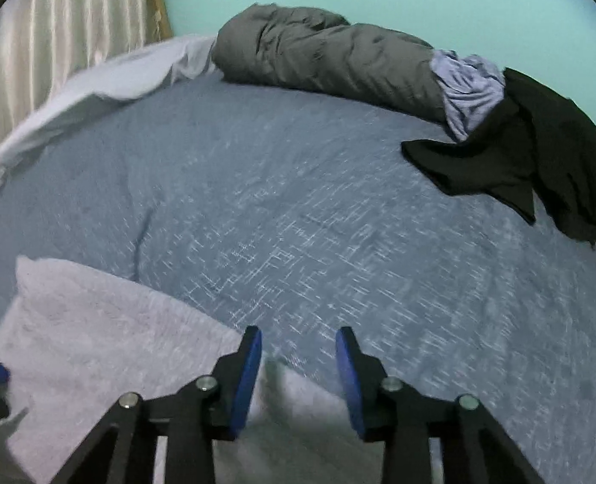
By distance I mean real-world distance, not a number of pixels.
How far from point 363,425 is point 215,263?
0.179 metres

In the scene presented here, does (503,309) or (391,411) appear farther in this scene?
(503,309)

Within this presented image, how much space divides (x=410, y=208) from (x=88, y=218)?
0.391m

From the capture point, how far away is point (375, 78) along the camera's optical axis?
434 millimetres

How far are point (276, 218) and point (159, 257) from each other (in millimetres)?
115

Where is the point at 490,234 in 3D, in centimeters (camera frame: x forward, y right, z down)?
(24.4, 22.0, -1.5)

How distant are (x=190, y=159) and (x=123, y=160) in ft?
0.484

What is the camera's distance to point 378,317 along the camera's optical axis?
0.179 meters

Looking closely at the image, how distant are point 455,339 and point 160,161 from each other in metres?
0.420

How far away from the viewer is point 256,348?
3.88 inches

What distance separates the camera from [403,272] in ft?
0.675

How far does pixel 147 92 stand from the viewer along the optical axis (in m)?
0.662

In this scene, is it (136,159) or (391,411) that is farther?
(136,159)

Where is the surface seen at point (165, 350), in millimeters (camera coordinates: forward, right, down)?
(132, -79, 62)

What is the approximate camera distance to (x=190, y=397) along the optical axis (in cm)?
6.1

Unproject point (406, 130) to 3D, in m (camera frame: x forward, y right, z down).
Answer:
(0.402, 0.187, -0.197)

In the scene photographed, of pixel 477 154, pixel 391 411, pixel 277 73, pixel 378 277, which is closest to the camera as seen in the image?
pixel 391 411

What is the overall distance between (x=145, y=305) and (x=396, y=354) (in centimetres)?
17.3

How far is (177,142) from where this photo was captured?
15.18 inches

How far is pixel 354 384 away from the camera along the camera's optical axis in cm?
7.5

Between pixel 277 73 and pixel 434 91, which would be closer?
pixel 434 91

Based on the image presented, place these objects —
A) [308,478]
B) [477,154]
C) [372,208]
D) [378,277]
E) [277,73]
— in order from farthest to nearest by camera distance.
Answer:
[277,73] > [477,154] > [372,208] > [378,277] > [308,478]

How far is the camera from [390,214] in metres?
0.254
